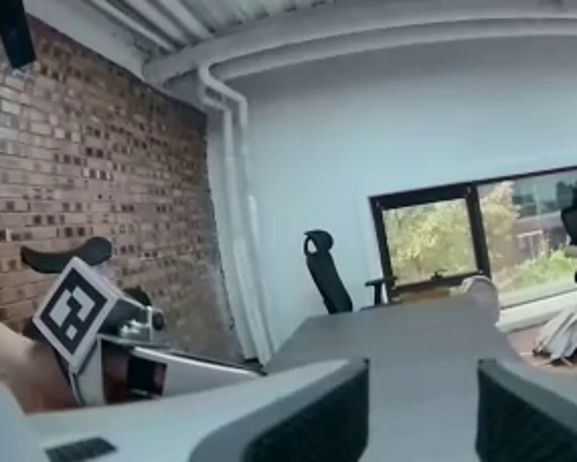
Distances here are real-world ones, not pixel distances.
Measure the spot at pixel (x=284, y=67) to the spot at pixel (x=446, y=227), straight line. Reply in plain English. Looks like 2.03 metres.
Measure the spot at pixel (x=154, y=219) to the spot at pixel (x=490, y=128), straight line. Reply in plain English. Looks like 2.65 metres.
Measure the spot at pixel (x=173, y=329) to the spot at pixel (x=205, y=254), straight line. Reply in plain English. Looks like 0.70 metres.
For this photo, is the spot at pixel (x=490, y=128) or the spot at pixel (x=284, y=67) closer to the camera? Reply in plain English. Closer: the spot at pixel (x=490, y=128)
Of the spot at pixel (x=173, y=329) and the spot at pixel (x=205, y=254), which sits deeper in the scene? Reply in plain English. My answer is the spot at pixel (x=205, y=254).
